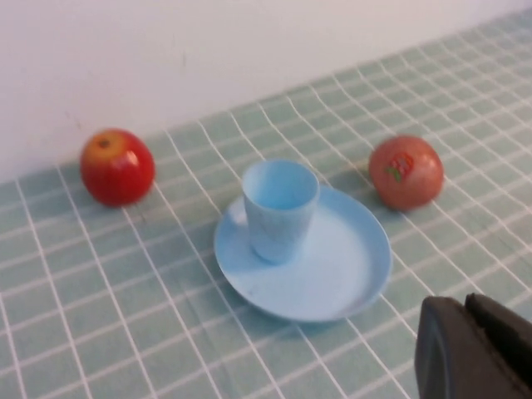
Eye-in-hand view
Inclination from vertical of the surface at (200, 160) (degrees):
90
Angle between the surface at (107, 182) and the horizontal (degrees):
78
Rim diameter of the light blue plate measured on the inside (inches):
7
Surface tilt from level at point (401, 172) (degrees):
58
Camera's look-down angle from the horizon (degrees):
45
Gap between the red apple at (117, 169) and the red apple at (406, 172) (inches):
10
